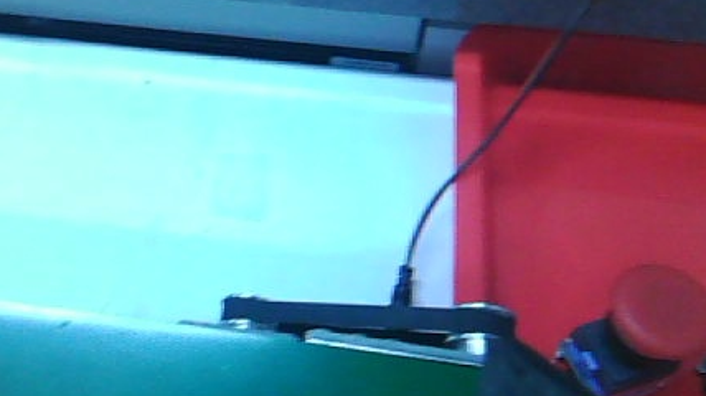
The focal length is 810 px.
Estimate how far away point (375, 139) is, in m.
0.438
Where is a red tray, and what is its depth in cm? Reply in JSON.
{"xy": [627, 164], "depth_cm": 41.8}
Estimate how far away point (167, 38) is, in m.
0.480
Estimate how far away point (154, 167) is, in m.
0.437
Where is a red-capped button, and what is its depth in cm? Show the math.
Location: (665, 314)
Endpoints: (662, 359), (668, 268)
Span in the image = sqrt((668 - 662)**2 + (359 - 268)**2) = 91 px
Actual span ~ 3.4 cm
Distance from the camera = focal length * actual span / span in the image = 810 * 3.4 / 91 = 30.3 cm
